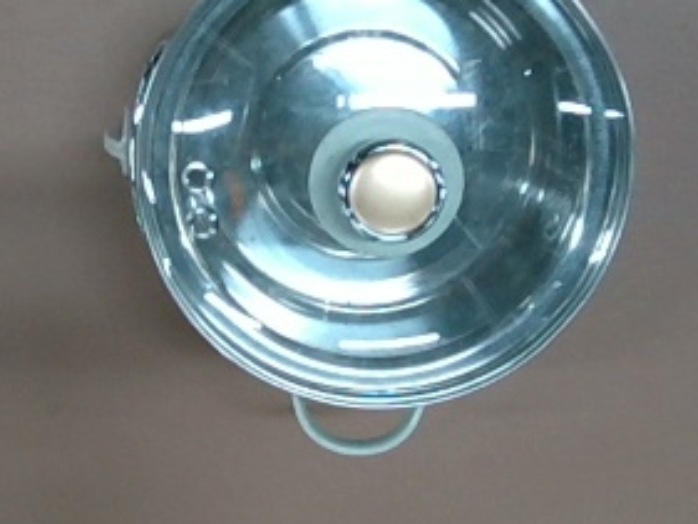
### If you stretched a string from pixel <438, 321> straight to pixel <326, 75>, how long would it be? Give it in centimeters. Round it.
15 centimeters

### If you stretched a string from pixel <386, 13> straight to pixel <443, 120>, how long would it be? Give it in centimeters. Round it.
7 centimeters

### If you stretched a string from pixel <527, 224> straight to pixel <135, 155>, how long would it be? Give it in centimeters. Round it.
21 centimeters

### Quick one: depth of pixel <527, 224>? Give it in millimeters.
529 millimeters

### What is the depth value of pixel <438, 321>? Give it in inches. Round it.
21 inches

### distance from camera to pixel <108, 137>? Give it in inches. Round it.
22 inches

